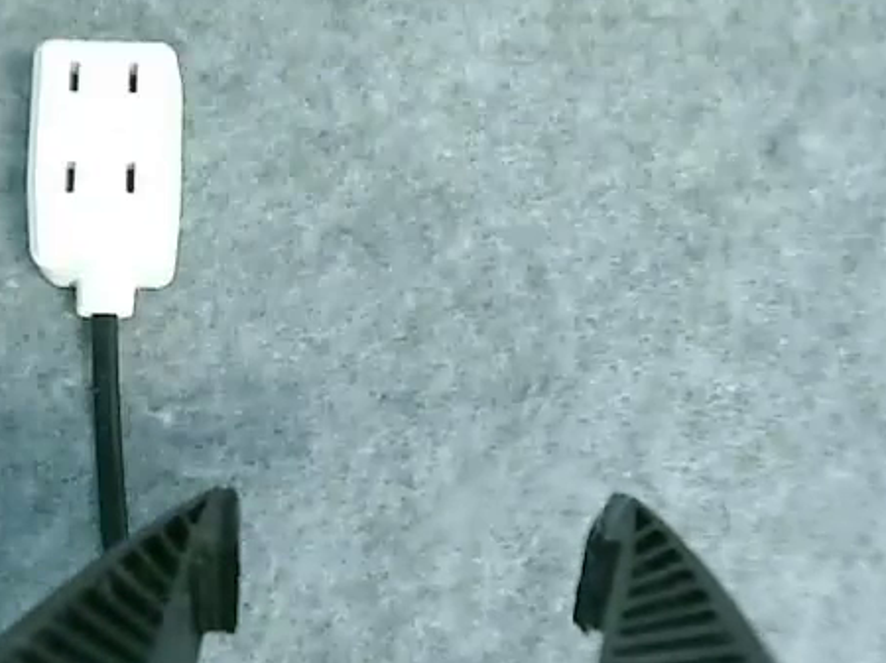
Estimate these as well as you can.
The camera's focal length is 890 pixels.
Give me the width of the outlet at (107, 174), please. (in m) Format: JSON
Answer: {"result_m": 0.030}
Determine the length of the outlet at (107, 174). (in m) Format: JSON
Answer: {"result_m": 0.055}
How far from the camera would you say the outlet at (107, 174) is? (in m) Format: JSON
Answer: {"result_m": 0.177}
